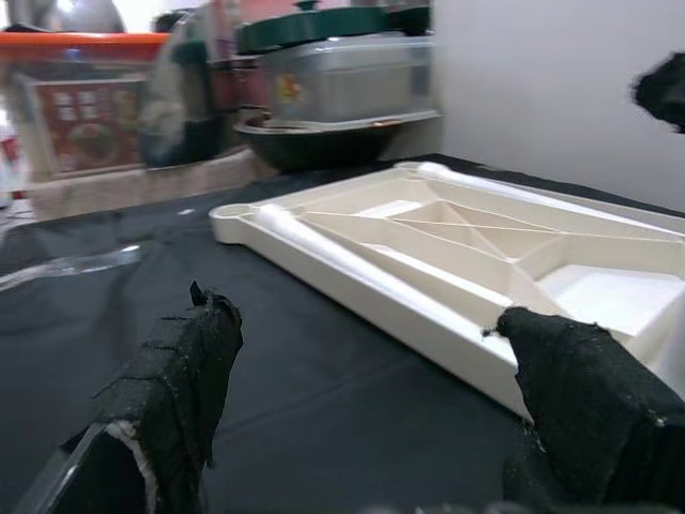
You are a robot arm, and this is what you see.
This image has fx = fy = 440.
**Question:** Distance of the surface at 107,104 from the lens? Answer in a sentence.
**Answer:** In this image, the depth of the surface at 107,104 is roughly 33.6 in.

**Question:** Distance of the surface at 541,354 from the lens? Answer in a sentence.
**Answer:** In this image, the depth of the surface at 541,354 is roughly 3.5 in.

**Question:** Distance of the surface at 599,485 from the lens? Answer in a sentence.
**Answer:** In this image, the depth of the surface at 599,485 is roughly 2.7 in.

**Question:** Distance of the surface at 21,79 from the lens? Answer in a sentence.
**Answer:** In this image, the depth of the surface at 21,79 is roughly 31.0 in.

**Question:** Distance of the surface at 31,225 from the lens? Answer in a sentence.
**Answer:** In this image, the depth of the surface at 31,225 is roughly 23.8 in.

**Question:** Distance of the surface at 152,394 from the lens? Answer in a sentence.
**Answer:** In this image, the depth of the surface at 152,394 is roughly 2.5 in.

